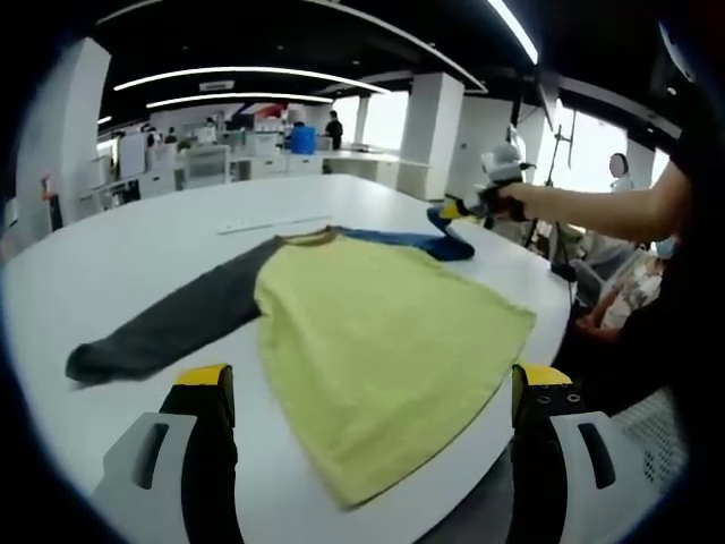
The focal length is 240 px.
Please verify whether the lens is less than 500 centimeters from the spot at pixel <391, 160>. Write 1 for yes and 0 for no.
1
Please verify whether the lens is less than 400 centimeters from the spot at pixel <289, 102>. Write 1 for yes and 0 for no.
0
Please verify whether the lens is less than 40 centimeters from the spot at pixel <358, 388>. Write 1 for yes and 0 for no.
1
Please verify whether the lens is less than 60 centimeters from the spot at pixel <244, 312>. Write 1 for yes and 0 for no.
1
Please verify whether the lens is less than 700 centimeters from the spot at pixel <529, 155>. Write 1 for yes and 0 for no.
1
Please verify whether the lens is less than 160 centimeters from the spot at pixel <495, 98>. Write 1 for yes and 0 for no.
0
